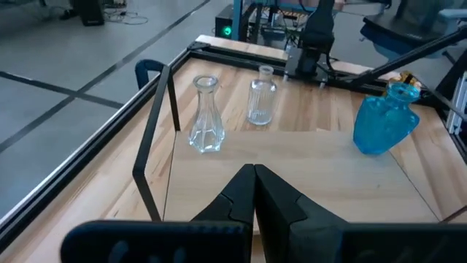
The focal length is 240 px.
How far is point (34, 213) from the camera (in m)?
0.356
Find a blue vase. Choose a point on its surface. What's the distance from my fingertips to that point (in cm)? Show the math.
Where the fingertips would meet: pixel (257, 174), depth ≈ 11.0 cm
Blue vase: pixel (387, 121), depth ≈ 38.2 cm
Ahead = object depth - fingertip depth = 38.2 - 11.0 = 27.2 cm
Right of the fingertips ≈ 23.7 cm
Down from the fingertips ≈ -3.8 cm
Total distance = sqrt(ahead^2 + right^2 + down^2) = sqrt(27.2^2 + 23.7^2 + (-3.8)^2) = 36.3 cm
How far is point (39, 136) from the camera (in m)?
1.607
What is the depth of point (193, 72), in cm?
70.1
